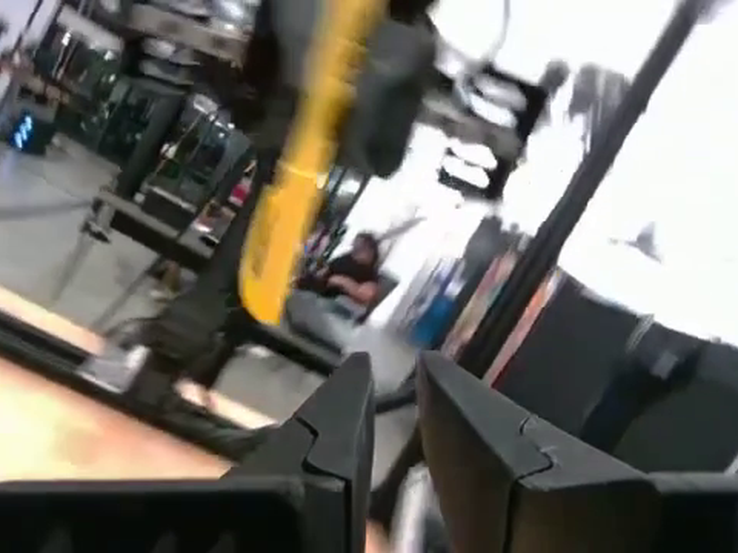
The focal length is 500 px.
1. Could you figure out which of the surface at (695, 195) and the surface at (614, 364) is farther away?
Farther: the surface at (695, 195)
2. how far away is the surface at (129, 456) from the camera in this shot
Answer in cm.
The camera is 52 centimeters from the surface at (129, 456).
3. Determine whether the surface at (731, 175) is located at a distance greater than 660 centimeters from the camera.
No
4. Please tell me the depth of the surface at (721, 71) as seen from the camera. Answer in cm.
Maybe 281 centimeters.
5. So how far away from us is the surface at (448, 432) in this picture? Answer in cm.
Somewhere near 8 centimeters.
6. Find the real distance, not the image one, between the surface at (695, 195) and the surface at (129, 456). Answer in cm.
Estimated: 376 centimeters.
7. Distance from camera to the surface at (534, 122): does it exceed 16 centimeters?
Yes
